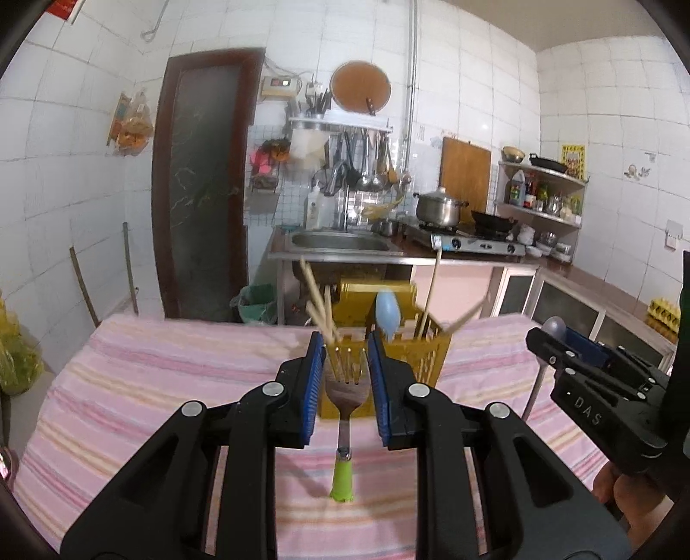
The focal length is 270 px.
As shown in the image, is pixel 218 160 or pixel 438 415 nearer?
pixel 438 415

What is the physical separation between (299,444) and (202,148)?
1674mm

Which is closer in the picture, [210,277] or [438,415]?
[438,415]

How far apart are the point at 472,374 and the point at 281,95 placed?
155.3 centimetres

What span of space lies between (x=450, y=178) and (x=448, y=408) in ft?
5.930

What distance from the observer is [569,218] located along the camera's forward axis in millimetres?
1366

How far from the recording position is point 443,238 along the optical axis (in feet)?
3.972

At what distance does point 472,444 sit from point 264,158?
1.526m

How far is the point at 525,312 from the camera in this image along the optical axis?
4.634ft

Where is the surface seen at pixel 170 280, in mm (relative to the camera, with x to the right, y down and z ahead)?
(-1159, 41, 1506)

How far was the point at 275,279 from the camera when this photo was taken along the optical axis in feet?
5.314

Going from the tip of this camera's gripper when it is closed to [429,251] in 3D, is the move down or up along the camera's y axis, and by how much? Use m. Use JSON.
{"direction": "up", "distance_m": 0.144}

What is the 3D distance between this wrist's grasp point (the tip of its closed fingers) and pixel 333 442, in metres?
0.222

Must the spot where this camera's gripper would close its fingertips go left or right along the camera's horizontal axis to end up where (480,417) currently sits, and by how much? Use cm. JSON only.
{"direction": "right", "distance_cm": 4.3}

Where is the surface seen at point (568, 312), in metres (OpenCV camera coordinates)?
(1.274, 0.220, 1.113)

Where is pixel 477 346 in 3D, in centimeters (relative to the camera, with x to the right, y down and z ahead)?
(26.8, 14.7, 47.8)

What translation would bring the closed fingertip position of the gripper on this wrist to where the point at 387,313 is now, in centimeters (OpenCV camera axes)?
(5.5, 1.5, 20.2)

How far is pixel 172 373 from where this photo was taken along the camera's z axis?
0.327m

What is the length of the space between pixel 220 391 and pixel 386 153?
1478 millimetres

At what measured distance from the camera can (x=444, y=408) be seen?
2.65 inches

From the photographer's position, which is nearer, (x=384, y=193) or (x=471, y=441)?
(x=471, y=441)

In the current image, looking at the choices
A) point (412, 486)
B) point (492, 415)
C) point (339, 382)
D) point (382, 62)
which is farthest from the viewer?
point (382, 62)

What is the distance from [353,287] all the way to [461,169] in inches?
65.18

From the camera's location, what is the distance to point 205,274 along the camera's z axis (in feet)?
5.099

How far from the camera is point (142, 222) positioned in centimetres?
132.4

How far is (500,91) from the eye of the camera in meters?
1.461

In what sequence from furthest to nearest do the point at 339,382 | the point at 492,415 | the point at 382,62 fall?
the point at 382,62, the point at 339,382, the point at 492,415
